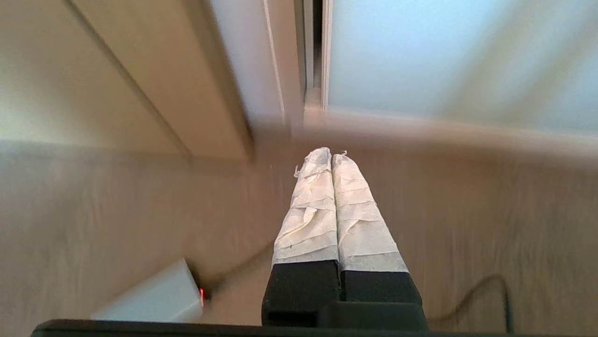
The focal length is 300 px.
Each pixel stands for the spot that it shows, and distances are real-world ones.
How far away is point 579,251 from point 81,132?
4.035 feet

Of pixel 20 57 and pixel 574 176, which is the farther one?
pixel 574 176

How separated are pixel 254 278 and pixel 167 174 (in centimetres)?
37.6

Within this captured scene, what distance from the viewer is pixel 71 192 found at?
32.40 inches

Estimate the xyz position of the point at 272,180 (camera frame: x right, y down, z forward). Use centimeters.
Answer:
(-7.5, 1.8, 80.6)

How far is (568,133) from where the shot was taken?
29.11 inches

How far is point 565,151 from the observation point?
77.6cm

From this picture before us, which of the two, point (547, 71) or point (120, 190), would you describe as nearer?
point (547, 71)

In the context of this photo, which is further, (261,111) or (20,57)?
(261,111)

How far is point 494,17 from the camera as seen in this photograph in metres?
0.497

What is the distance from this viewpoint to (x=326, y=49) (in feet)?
2.005

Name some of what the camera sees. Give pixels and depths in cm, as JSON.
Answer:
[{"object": "red light", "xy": [202, 297], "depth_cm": 65.0}]

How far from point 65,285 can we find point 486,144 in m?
1.118

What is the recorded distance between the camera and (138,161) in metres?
0.850

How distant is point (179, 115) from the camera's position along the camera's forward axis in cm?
62.7

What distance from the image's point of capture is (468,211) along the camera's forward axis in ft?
2.451

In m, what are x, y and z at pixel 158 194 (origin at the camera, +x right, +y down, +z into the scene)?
(-0.381, 0.056, 0.806)

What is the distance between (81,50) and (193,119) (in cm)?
21.7
